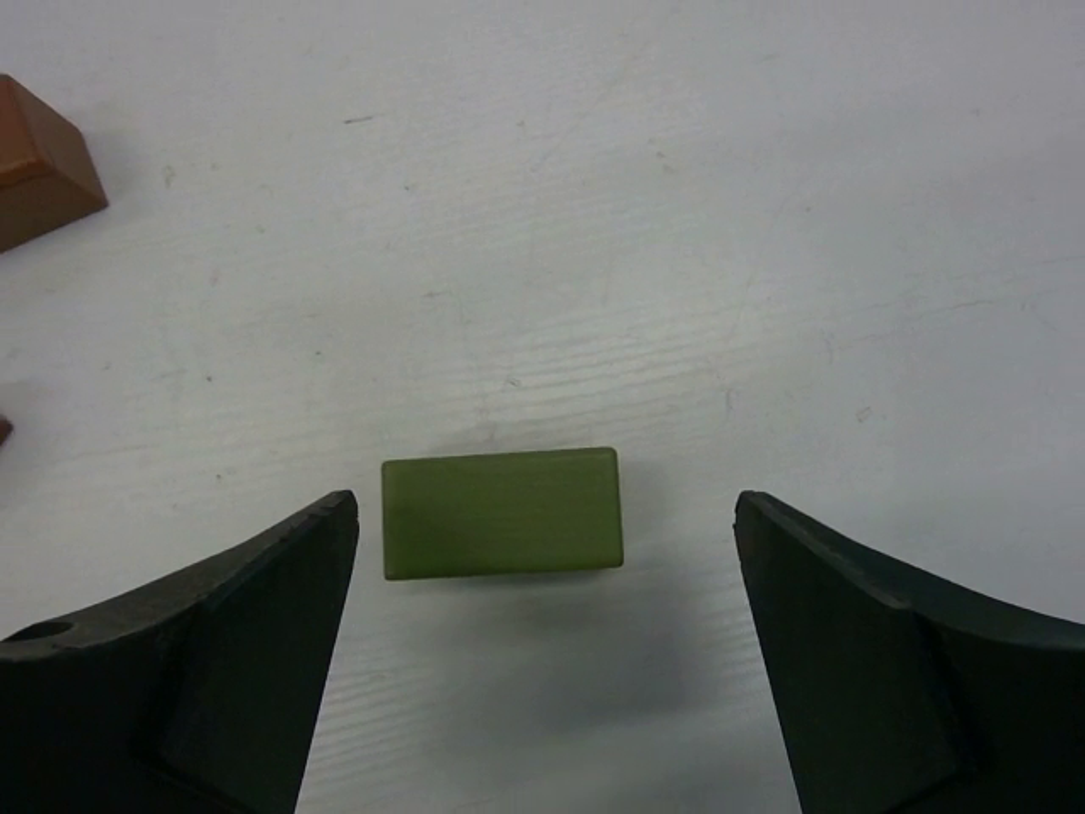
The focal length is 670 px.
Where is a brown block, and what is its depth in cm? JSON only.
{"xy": [51, 187], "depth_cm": 18.9}
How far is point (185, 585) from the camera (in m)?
0.094
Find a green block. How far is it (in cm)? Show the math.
Location: (517, 512)
Edge pixels: (383, 520), (619, 507)
Apparent span = √((619 - 383)² + (520 - 507)²) = 236 px
Actual span ≈ 5.7 cm
Distance = focal length × actual span / apparent span = 670 × 5.7 / 236 = 16.2 cm
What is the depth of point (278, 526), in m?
0.124
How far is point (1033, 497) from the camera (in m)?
0.191
